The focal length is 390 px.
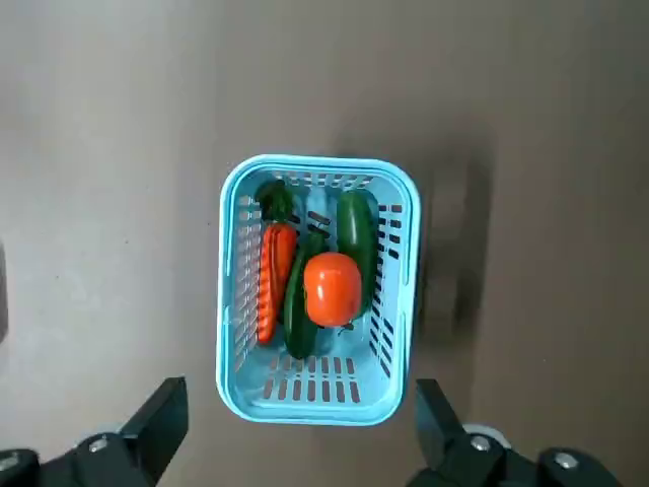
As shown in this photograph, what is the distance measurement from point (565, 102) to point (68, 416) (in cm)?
82.7

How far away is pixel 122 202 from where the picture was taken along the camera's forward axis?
530mm

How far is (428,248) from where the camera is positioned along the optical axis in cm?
54.9

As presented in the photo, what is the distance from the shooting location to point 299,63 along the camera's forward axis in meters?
0.52

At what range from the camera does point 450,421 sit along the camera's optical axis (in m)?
0.11

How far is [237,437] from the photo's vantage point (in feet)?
1.88

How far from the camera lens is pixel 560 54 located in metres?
0.53

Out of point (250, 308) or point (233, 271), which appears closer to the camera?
point (233, 271)

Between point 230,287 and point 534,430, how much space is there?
0.51 metres

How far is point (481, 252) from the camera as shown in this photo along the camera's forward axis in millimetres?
552

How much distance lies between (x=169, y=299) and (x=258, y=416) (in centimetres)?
22.9

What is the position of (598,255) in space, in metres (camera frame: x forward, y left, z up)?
(0.558, -0.392, -0.014)

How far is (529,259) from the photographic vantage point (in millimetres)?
556

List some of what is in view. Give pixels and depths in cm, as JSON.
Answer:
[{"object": "tomato", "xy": [332, 287], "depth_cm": 44.6}, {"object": "dark green cucumber", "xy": [356, 231], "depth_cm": 50.4}, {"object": "carrot", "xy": [275, 272], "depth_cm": 50.8}]

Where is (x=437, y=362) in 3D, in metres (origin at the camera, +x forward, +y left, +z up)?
(0.568, -0.162, -0.171)

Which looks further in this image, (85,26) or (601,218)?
(601,218)

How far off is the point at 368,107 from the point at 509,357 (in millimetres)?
411

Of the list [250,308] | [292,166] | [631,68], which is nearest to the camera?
[292,166]
